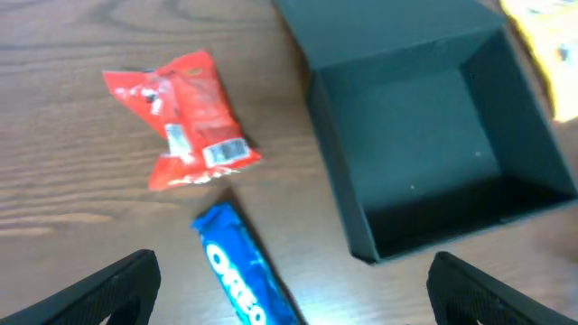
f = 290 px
Which side of the container at (444,161) do I nudge, right or left, so it ends up closer to the middle of the image?
=> right
Is the strip of image to the left of the red packet at (175,96) wider than the strip to its right?
=> no
If you cut the photo in half but wanted to keep the red packet at (175,96), which half would you keep, right or left?
=> left
